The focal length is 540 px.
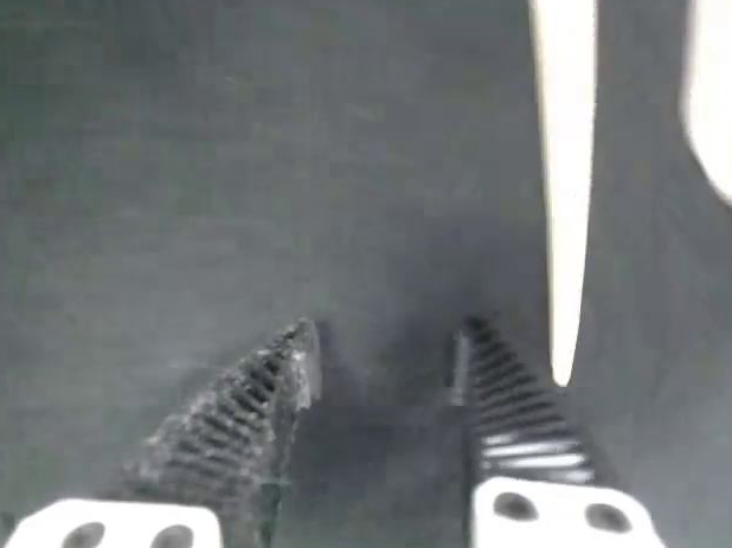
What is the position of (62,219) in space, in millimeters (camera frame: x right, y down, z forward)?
(-64, -12, 113)

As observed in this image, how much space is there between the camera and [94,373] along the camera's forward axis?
126mm

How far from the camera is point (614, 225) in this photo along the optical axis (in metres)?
0.143

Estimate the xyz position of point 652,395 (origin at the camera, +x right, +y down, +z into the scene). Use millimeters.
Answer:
(86, 37, 163)

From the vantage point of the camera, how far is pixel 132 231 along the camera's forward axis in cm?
11.7

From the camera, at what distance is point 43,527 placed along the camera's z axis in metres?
0.071

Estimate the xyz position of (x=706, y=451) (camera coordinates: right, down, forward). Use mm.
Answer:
(111, 58, 178)

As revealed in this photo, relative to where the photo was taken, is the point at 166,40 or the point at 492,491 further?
the point at 166,40

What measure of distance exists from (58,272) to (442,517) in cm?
12.4

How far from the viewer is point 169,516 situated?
7.3 centimetres

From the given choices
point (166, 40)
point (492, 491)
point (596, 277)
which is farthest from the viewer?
point (596, 277)

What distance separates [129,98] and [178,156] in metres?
0.014

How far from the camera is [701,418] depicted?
172 mm

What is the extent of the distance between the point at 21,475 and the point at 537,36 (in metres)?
0.160

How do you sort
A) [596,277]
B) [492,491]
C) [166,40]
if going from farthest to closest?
[596,277] > [166,40] > [492,491]

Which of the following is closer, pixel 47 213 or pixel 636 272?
pixel 47 213

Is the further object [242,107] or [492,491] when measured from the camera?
[242,107]

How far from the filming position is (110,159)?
0.112 m

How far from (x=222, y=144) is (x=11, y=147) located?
0.135 feet

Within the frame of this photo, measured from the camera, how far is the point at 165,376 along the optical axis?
130mm

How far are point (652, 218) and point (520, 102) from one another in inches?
1.99

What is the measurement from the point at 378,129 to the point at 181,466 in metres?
0.080

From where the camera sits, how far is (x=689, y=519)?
0.188 metres
